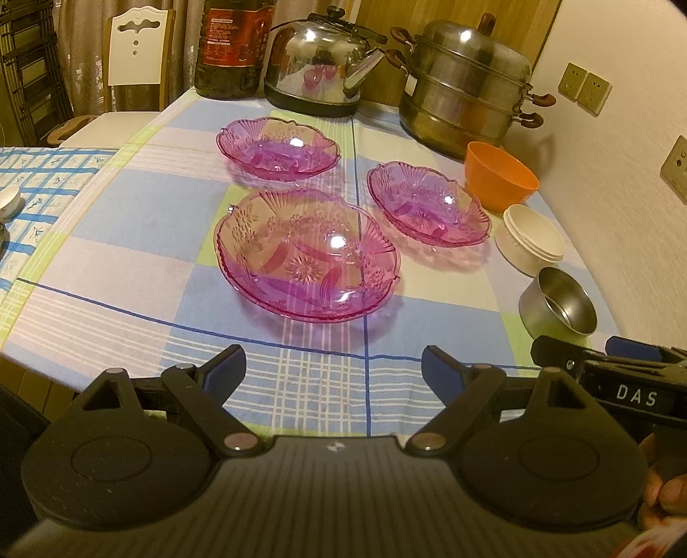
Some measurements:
**Estimate how far from the lens the spot at pixel (260,330) is. Answer in a sentence.**
From the lens, the spot at pixel (260,330) is about 11 inches away.

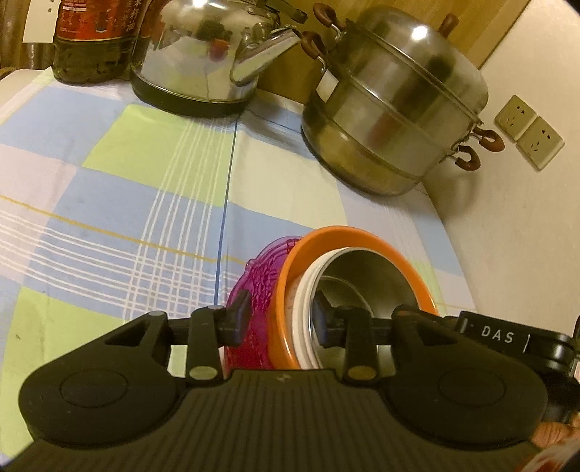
**Estimate how far from the lens the spot at pixel (170,199) is. Answer in a sentence.**
From the lens, the spot at pixel (170,199) is about 11 inches away.

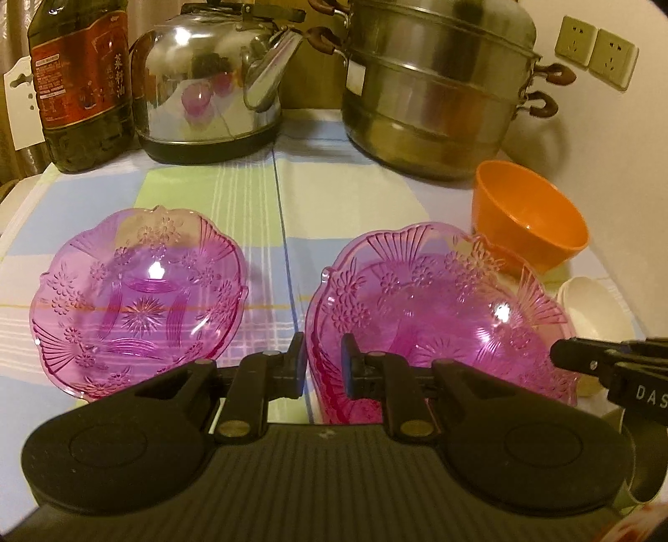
**Estimate how far from the lens the spot at pixel (245,103) is. Answer in a sentence.**
From the lens, the spot at pixel (245,103) is about 13 inches away.

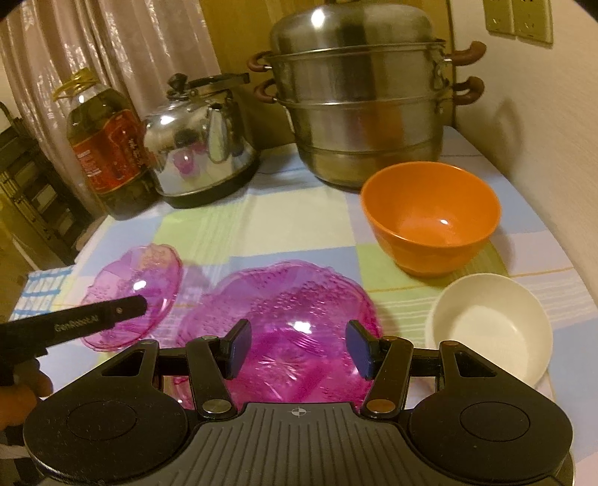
**Estimate how far from the lens the spot at pixel (456,306) is. Answer in a sentence.**
From the lens, the spot at pixel (456,306) is about 9 inches away.

